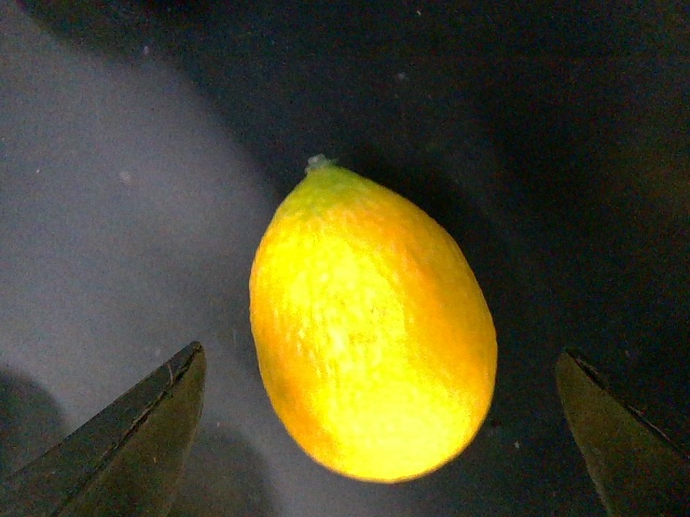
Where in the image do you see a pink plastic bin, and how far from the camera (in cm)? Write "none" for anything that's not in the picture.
none
Calculate the distance from the lemon seen at x=372, y=323 to the spot at x=403, y=144. No need to be exact. Write "none" for anything that's not in the picture.
about 8 cm
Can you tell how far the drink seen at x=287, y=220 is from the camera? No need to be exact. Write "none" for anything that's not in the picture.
none
